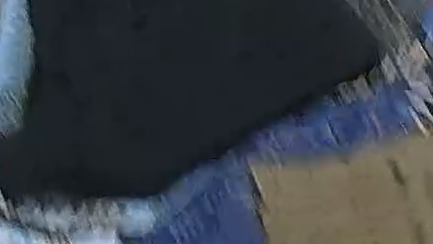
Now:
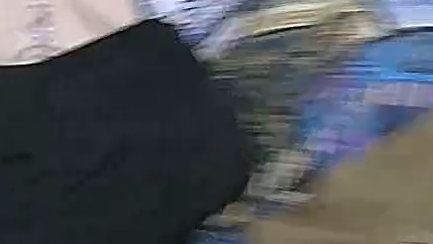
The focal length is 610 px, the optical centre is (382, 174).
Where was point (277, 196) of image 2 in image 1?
[400, 78]
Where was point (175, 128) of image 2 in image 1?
[298, 26]
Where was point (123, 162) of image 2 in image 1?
[243, 46]
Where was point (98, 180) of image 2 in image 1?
[217, 56]
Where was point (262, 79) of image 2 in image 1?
out of view
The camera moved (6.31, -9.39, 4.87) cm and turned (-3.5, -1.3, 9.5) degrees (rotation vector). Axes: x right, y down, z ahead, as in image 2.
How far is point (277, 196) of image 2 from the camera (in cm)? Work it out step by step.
Same point in image 1: (400, 78)
Lens distortion: small
With the camera's turn undone = (400, 78) rotated by (3.5, 1.3, -9.5) degrees = (395, 37)
Parallax in y = 37 - 196 = -159 px
Pixels from centre = 37 - 174 = -137 px
Depth = (focal length · move down - pixels from centre · move ahead) / parallax = (610 · (-9.39) - (-137) · 4.87) / (-159) = (-5727.9 - (-667.19)) / (-159) = -5060.71 / (-159) = 31.8 cm
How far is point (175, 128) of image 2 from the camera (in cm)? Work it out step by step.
Same point in image 1: (298, 26)
Lens distortion: too large to triangulate
Depth ≈ 37.7 cm
